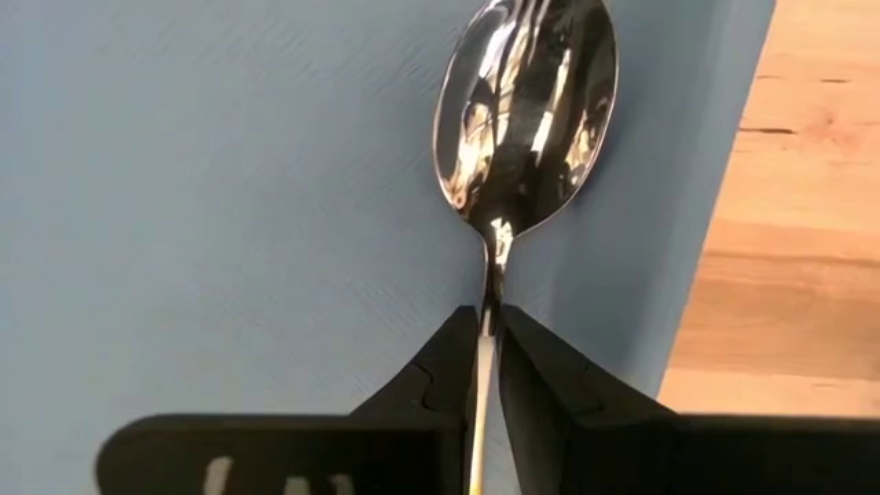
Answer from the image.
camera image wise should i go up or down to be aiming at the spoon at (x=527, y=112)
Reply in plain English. Looks like up.
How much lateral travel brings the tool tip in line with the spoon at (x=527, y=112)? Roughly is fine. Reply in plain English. 7 millimeters to the right.
